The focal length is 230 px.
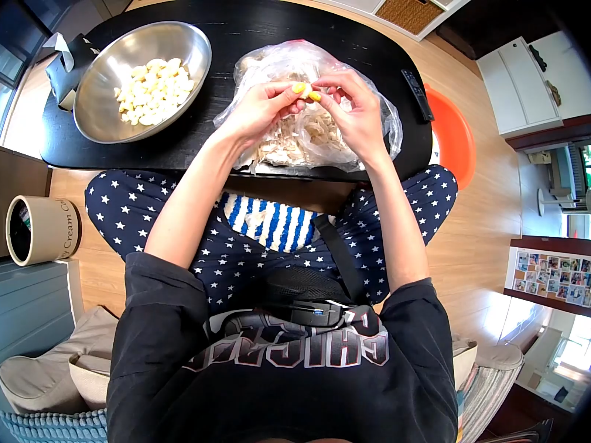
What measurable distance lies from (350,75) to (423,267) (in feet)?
0.898

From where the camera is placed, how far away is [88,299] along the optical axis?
604mm

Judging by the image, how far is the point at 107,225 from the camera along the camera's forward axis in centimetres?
24.2

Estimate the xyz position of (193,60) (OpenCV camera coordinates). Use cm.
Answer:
(-16.4, -27.7, 28.3)

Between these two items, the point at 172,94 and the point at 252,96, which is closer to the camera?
the point at 252,96

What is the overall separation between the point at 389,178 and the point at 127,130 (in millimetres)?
439

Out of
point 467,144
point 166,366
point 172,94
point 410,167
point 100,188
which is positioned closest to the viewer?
point 166,366

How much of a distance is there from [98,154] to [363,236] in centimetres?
53.6

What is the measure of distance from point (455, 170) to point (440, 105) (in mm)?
243

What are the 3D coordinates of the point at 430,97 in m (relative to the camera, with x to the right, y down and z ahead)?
(0.497, -0.451, 0.627)

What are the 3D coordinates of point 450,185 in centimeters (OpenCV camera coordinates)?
(31.3, -7.5, 37.7)

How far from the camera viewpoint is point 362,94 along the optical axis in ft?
0.737

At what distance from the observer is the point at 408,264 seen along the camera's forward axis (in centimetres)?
29.2

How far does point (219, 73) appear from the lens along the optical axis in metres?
0.344

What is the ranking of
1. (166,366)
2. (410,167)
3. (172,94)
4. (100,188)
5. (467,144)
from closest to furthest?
(166,366)
(100,188)
(172,94)
(410,167)
(467,144)

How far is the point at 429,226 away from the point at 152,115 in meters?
0.552

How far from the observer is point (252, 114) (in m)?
0.243

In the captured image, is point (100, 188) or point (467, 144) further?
point (467, 144)

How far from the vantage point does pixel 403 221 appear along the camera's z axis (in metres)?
0.285

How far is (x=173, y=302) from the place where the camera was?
9.67 inches

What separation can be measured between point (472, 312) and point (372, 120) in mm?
1504

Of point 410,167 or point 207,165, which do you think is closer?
point 207,165

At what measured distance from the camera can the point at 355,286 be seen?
0.424 m
